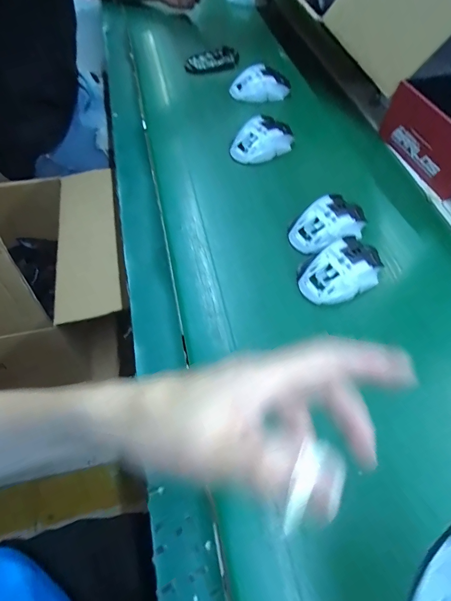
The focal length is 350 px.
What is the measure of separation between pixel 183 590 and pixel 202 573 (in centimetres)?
1.7

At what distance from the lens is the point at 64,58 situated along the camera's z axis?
2.499 feet

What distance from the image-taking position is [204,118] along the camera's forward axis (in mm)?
611

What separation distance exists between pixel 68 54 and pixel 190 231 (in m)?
0.57

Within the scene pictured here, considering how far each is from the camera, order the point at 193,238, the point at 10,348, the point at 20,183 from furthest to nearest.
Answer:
the point at 20,183 → the point at 10,348 → the point at 193,238

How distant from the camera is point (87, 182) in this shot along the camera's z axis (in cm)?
67.4

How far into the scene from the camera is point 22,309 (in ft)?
1.61

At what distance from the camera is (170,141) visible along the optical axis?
578 millimetres

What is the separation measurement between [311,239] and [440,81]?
36.8 cm

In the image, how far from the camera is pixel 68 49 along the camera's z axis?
0.71 metres

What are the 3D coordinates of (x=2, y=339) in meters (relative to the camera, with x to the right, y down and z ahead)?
(-0.327, 0.057, 0.520)

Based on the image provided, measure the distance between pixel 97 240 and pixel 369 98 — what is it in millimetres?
589

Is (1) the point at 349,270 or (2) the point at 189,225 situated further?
(2) the point at 189,225

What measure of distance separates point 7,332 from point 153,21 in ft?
2.45

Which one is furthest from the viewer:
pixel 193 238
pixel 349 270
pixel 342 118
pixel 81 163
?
pixel 81 163

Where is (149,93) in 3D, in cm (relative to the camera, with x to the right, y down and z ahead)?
(-13.5, -36.8, 62.9)

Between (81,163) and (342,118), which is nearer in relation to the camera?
(342,118)

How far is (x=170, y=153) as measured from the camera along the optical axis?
56.2 cm

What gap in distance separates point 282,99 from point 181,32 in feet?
1.28

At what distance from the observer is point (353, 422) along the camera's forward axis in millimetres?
196

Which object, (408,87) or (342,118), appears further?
(342,118)

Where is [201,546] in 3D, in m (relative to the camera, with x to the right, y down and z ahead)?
(-0.020, 0.197, 0.283)

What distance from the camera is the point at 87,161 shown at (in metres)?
0.80
